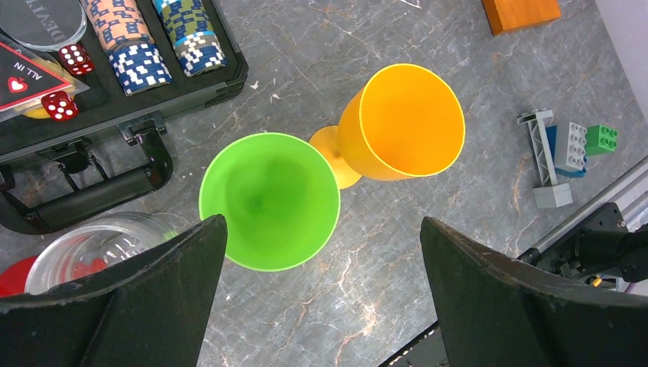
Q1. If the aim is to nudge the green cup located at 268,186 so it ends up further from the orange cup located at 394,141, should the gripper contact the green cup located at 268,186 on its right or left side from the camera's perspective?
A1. Right

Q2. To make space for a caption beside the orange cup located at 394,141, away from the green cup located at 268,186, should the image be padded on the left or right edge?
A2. Right

